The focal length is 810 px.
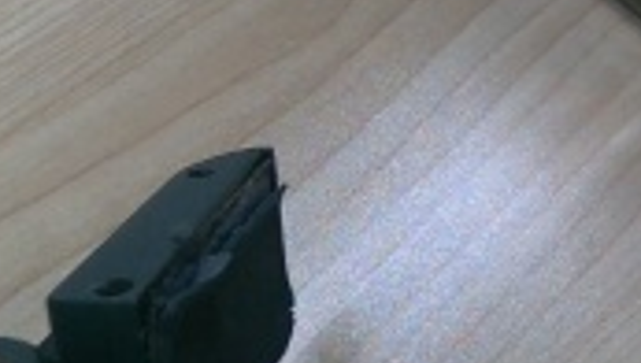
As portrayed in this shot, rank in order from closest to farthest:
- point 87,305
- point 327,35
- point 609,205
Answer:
point 87,305 → point 609,205 → point 327,35

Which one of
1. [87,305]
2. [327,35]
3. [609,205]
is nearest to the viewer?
[87,305]

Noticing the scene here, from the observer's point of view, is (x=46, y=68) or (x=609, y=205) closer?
(x=609, y=205)

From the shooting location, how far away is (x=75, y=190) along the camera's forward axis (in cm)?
14.8

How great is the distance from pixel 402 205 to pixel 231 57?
1.69 inches

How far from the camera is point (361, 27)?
15.4 cm

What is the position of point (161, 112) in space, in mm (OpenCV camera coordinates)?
(-27, -12, 152)

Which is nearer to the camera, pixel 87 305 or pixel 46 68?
pixel 87 305

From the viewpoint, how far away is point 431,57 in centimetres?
15.0

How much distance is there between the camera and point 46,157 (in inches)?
5.94

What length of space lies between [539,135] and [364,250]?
37mm

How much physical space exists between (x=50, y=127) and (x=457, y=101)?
71 mm

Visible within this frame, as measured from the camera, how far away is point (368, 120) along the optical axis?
0.146 metres

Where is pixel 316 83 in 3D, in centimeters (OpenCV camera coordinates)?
(0.0, -1.8, 15.0)

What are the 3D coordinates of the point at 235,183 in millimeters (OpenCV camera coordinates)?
(-9, 0, 97)

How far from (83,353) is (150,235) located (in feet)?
0.047

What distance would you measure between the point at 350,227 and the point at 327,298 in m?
0.013

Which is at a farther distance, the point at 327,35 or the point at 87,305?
the point at 327,35

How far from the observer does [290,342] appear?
0.131 meters

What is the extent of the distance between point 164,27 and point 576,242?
8.5cm

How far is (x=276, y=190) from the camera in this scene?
0.105m

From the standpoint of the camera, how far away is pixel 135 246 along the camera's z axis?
0.085m

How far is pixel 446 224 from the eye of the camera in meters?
0.136
